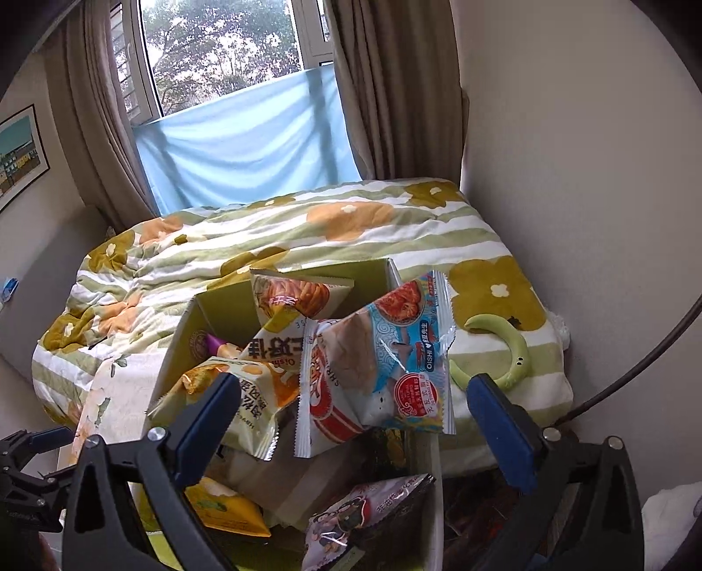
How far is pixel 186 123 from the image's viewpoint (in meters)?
1.02

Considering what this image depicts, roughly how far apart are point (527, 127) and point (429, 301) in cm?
83.1

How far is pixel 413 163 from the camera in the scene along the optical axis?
1225 millimetres

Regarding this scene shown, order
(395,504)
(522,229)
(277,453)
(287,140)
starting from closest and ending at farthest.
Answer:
(395,504) < (277,453) < (522,229) < (287,140)

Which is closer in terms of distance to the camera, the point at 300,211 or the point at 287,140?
the point at 300,211

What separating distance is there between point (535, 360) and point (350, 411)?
1.675ft

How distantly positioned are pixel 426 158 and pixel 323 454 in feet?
4.49

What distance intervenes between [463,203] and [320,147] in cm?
81.3

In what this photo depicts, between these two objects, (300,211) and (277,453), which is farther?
(300,211)

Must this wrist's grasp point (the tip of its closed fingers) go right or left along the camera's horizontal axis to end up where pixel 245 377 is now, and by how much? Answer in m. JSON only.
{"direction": "left", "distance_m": 0.079}

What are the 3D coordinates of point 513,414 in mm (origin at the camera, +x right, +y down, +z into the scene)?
(56, 40, 77)

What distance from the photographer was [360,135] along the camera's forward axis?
3.496 ft

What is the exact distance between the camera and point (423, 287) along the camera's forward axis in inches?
7.02

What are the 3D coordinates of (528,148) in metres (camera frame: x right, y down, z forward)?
(0.549, -0.474, 0.608)

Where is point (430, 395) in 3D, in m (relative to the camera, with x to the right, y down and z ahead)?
(0.041, 0.049, 0.131)

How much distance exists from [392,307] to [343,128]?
1360mm

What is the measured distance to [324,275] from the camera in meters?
0.30

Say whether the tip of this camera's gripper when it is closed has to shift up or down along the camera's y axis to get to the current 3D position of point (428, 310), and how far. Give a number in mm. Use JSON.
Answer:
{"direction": "up", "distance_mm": 30}

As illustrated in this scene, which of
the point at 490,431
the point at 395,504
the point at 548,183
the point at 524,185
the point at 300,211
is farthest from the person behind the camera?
the point at 300,211

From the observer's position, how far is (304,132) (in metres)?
1.19

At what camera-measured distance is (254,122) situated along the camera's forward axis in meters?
1.11

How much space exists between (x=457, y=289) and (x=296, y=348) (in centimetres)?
53.3

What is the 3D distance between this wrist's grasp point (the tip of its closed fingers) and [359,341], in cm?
3.2

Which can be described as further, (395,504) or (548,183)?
(548,183)

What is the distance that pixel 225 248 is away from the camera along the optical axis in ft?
2.96

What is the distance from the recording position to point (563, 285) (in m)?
0.60

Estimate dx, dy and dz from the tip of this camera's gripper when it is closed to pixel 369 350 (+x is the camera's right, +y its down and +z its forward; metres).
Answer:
(0.009, -0.008, 0.026)
